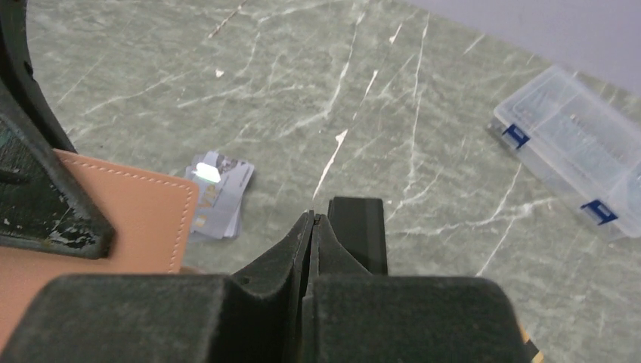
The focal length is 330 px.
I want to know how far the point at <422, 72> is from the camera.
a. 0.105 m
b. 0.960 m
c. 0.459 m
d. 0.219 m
c

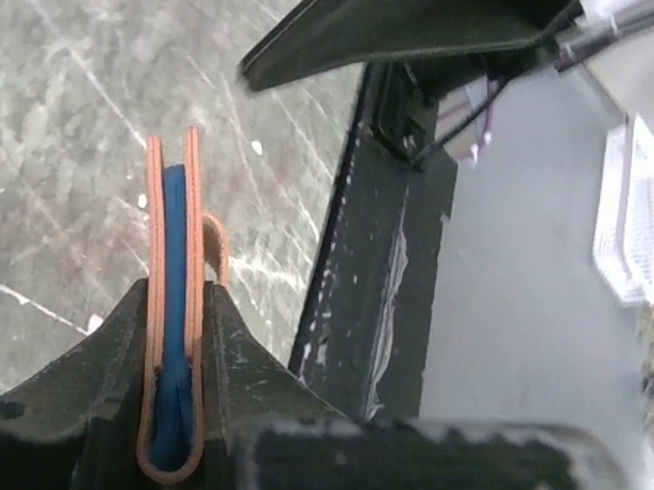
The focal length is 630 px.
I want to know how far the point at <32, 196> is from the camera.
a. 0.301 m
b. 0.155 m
a

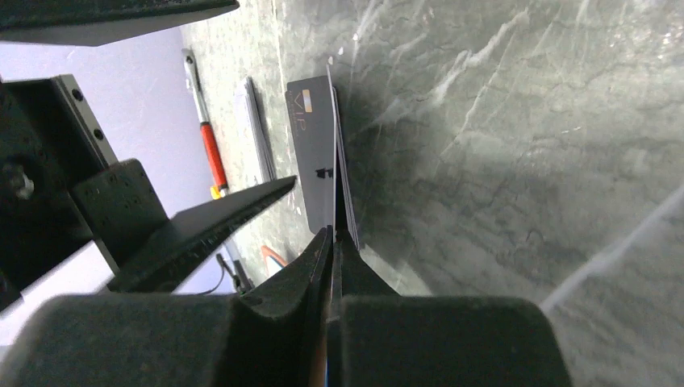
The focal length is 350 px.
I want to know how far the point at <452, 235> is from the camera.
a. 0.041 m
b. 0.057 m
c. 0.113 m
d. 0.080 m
c

